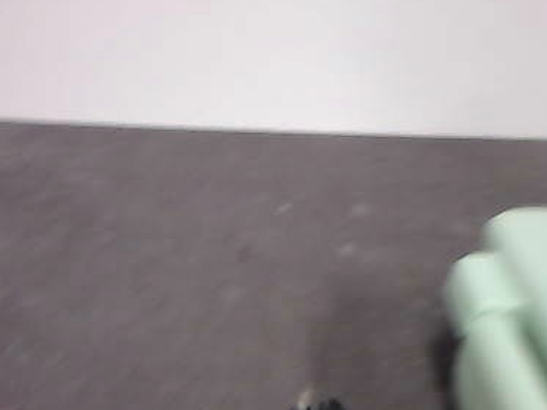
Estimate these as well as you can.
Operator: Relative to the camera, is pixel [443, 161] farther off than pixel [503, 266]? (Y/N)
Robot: Y
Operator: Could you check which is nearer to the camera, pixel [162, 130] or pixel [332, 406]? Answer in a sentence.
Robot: Of pixel [162, 130] and pixel [332, 406], the shallower in depth is pixel [332, 406].
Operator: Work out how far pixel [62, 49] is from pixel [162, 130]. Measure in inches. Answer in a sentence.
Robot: Pixel [162, 130] lies at a distance from pixel [62, 49] of about 4.8 in.
